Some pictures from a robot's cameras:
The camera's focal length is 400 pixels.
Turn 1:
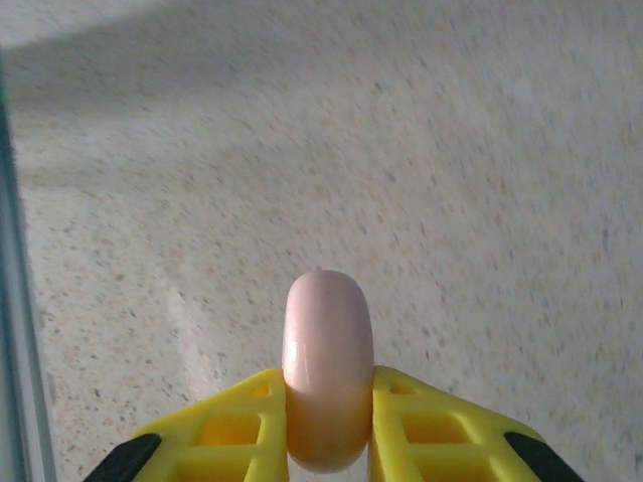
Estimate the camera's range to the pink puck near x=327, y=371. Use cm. approximately 7.9 cm
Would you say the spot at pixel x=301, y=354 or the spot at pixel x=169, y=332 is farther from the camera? the spot at pixel x=169, y=332
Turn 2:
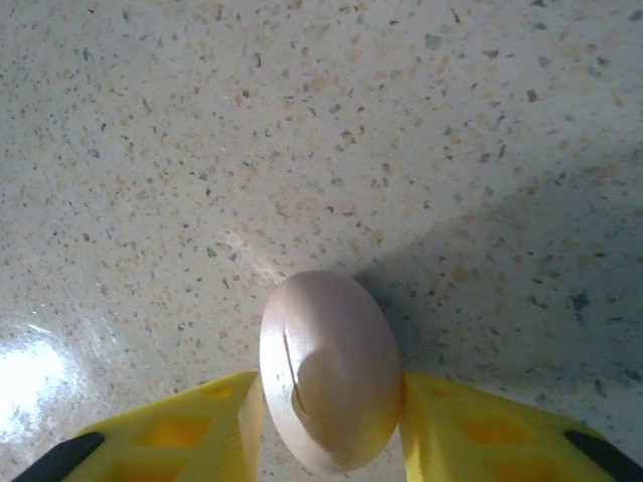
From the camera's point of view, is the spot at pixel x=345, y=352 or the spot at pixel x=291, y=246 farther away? the spot at pixel x=291, y=246
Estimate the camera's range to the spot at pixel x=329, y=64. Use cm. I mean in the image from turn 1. approximately 28.9 cm
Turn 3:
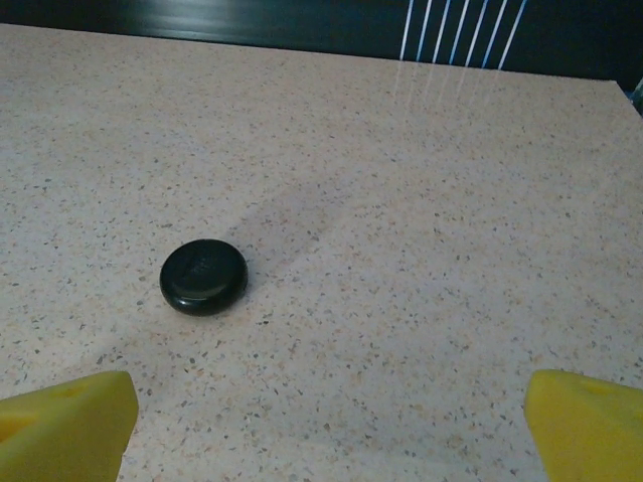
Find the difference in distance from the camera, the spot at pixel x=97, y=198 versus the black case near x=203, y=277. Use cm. approximately 6.5 cm
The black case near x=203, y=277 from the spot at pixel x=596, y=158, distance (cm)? approximately 33.7 cm
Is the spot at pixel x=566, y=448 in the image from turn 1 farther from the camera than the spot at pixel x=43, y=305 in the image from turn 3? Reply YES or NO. NO
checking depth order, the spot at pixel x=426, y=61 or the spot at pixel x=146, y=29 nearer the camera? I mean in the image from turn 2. the spot at pixel x=426, y=61
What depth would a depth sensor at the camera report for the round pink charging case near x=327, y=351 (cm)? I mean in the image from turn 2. approximately 8.7 cm
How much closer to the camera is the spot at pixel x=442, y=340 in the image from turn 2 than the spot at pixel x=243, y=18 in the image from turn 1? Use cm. 21.6 cm
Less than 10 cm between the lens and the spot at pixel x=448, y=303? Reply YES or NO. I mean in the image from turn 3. NO
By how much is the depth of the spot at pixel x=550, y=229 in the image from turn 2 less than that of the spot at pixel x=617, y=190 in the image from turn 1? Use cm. 13.1 cm
